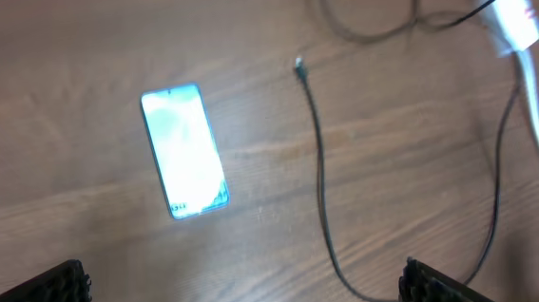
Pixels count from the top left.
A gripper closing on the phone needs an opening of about 7.4 cm.
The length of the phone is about 15.9 cm.
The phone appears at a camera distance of 38.1 cm.
